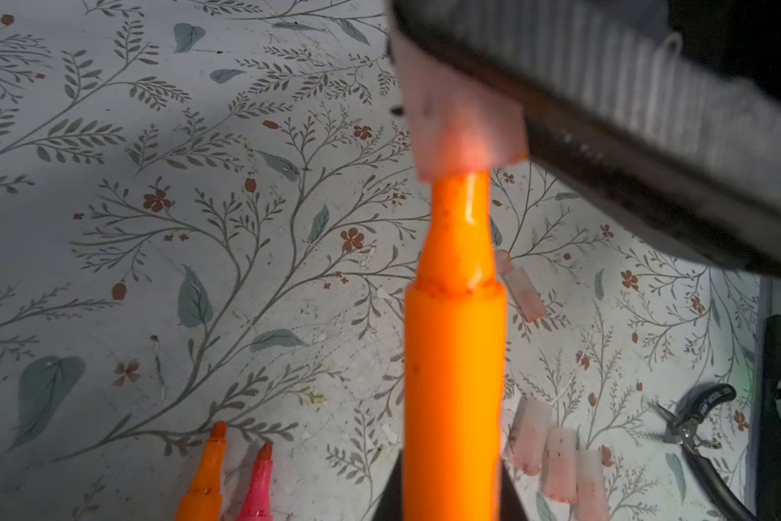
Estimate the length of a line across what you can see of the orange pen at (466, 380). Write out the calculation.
True span ≈ 1.4 cm
Edge pixels: (405, 379), (502, 381)
Apparent span = sqrt((502 - 405)^2 + (381 - 379)^2) = 97 px
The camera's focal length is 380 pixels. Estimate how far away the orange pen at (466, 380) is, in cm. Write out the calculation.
Distance from the camera = focal length * true span / apparent span = 380 * 1.4 / 97 = 5.5 cm
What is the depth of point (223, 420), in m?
0.176
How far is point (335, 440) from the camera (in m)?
0.190
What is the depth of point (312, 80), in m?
0.296
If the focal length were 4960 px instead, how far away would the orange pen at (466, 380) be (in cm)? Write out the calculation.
Distance from the camera = focal length * true span / apparent span = 4960 * 1.4 / 97 = 71.6 cm
